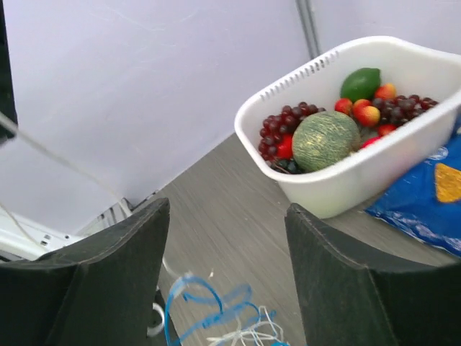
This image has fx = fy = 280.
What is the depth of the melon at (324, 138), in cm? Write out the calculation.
Real span ≈ 11.4 cm
Endpoints: (293, 154), (355, 123)
Apparent span = √((355 − 293)² + (154 − 123)²) = 69 px
Distance = focal length × real span ÷ apparent span = 280 × 11.4 ÷ 69 = 46.3 cm
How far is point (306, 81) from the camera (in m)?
0.58
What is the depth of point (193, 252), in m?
0.57
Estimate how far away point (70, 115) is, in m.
0.64
